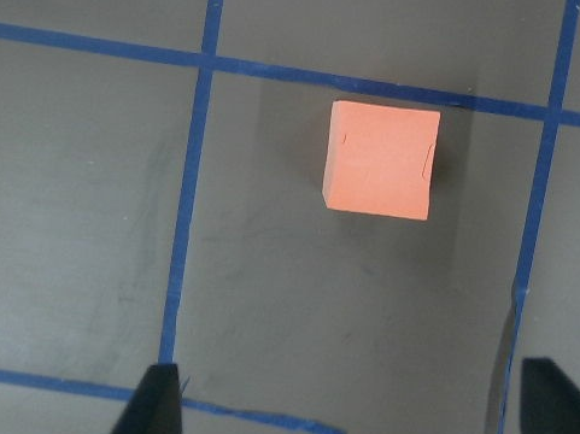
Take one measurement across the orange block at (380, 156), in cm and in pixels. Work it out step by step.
Physical size ≈ 6.2 cm
Edges: (374, 213), (387, 104)
Apparent size = √((387 − 374)² + (213 − 104)²) = 110 px
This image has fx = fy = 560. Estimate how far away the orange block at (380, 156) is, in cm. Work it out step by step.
Depth = focal length × physical size ÷ apparent size = 560 × 6.2 ÷ 110 = 31.6 cm
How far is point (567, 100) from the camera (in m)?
0.374
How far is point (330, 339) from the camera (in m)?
0.391
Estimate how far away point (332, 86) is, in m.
0.372
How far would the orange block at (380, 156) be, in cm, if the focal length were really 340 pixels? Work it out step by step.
Depth = focal length × physical size ÷ apparent size = 340 × 6.2 ÷ 110 = 19.2 cm
